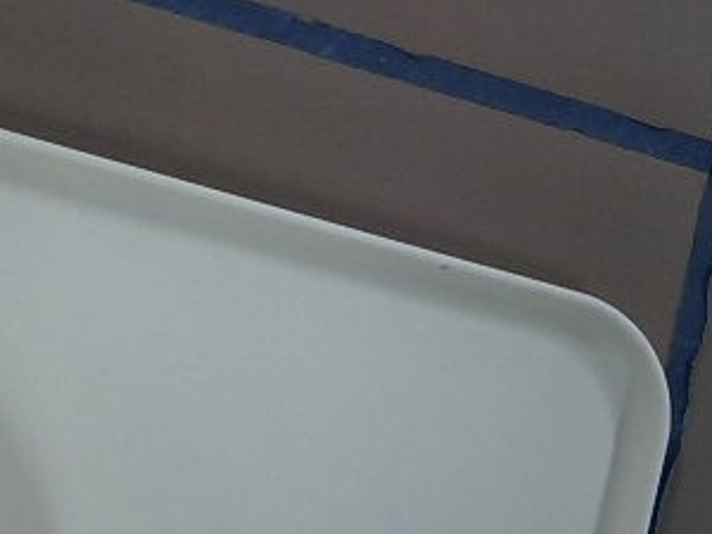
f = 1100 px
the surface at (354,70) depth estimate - 32 cm
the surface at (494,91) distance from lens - 32 cm
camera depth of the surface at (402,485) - 31 cm
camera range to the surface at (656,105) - 33 cm
